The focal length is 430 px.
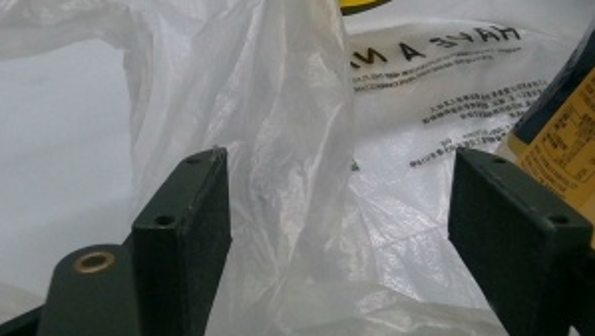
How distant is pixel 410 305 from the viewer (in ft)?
0.501

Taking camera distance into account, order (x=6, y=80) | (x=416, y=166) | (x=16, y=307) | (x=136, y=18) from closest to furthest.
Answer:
(x=16, y=307) < (x=416, y=166) < (x=6, y=80) < (x=136, y=18)

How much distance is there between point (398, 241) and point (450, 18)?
16.0cm

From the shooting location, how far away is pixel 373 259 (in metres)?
0.161

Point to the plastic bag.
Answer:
(273, 116)

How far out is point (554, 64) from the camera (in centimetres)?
24.1

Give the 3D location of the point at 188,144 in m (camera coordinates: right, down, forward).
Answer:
(-0.048, -0.011, 0.187)

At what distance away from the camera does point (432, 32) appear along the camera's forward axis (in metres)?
0.256

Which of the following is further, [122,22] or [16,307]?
[122,22]

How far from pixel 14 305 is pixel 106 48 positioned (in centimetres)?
14.9

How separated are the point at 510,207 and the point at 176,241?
61mm

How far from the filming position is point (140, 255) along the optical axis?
72 mm

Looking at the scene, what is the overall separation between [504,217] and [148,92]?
0.175 meters

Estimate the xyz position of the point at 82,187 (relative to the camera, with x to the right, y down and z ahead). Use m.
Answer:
(-0.088, 0.008, 0.176)

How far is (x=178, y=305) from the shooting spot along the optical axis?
0.241ft

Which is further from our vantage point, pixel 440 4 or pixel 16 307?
pixel 440 4

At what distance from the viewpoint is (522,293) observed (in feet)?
0.257

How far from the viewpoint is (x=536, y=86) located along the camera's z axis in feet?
0.753
